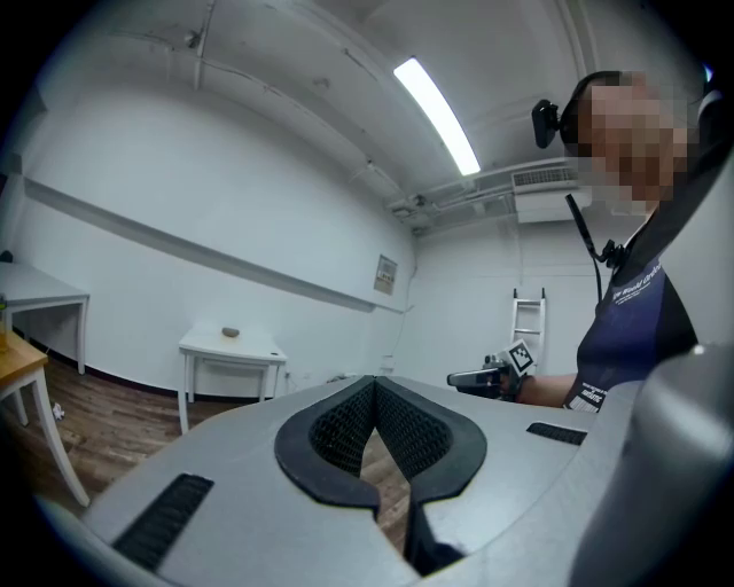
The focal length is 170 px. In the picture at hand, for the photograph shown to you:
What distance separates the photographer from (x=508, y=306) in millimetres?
2159

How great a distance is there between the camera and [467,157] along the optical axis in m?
1.398

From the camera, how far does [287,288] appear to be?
203.3 centimetres

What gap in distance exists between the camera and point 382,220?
2.922 m

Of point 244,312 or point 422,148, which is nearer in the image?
point 244,312

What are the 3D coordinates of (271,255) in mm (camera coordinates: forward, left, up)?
(1724, 1086, 421)

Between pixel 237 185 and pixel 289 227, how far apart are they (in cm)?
75.0

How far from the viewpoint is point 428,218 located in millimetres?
3060

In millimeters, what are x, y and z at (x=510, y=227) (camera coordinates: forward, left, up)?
(2329, -2355, 1106)

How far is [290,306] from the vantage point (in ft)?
6.760

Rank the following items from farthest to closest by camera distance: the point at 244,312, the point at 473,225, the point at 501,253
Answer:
the point at 473,225
the point at 501,253
the point at 244,312

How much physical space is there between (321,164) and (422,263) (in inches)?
99.26

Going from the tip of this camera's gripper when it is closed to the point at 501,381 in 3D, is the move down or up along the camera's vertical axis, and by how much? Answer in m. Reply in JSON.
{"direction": "down", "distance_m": 0.134}

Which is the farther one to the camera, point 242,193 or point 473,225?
point 473,225

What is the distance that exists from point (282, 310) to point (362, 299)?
1173 millimetres

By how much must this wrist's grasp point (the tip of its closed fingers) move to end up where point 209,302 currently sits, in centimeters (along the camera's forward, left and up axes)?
(131.5, 169.1, -3.8)

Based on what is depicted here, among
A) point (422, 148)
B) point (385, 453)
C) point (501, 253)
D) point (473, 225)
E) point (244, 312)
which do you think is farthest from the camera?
point (473, 225)

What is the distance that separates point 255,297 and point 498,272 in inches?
134.87

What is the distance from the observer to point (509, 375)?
286mm

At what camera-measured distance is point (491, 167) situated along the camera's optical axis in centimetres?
191.0

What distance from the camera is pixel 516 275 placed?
2.162m

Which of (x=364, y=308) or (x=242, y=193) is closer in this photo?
(x=242, y=193)

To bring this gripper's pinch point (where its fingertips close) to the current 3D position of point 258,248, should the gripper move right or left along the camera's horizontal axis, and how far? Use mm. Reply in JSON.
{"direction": "left", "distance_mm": 1195}

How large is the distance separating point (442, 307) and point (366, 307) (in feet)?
4.361

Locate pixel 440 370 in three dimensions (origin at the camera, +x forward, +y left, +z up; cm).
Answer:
(259.7, -116.3, -128.1)

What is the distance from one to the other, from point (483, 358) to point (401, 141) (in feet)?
10.834

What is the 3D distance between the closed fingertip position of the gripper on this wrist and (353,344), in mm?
2756
